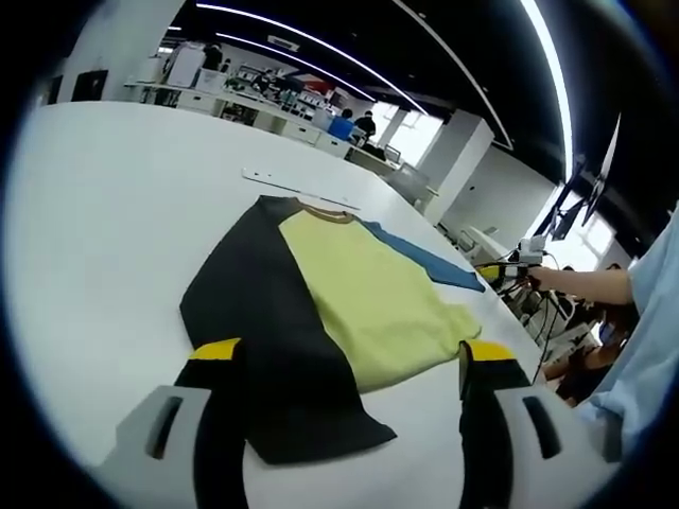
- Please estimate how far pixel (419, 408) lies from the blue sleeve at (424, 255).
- 0.402 meters
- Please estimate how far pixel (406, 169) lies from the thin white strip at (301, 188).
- 2.695 meters
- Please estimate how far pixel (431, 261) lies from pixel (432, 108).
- 5.734 meters
